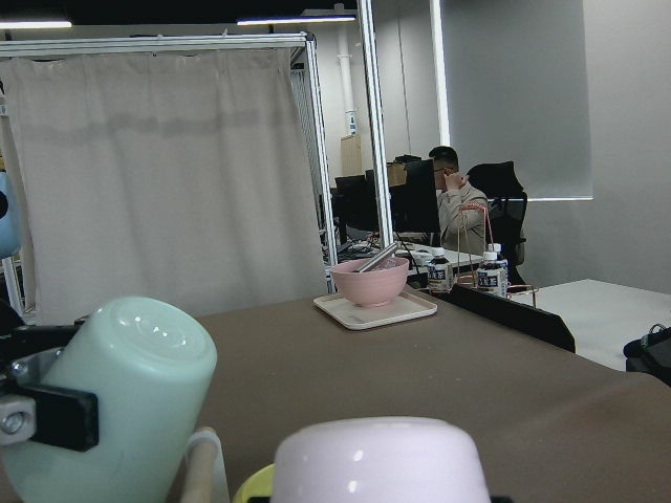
Prompt: Camera distance of the point at (369, 365)?
Response: Around 824 mm.

Prompt: The point at (44, 294) is how far from the camera?
Response: That's 1734 mm.

Prompt: Give me the direct distance from the point at (369, 365) to the point at (296, 128).
Response: Best guess: 1370 mm.

